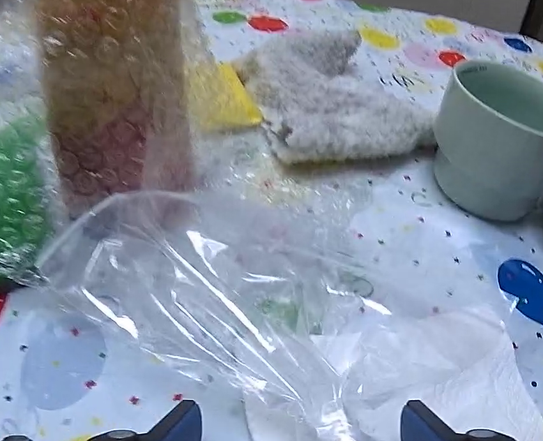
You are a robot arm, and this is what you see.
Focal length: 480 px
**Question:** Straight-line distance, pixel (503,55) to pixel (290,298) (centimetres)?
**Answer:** 41.6 cm

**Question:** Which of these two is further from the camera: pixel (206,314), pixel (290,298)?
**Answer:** Pixel (290,298)

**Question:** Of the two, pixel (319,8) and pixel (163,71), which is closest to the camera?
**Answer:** Pixel (163,71)

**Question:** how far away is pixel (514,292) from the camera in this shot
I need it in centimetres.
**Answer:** 22.4 cm

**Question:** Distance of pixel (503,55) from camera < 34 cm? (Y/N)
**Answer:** N

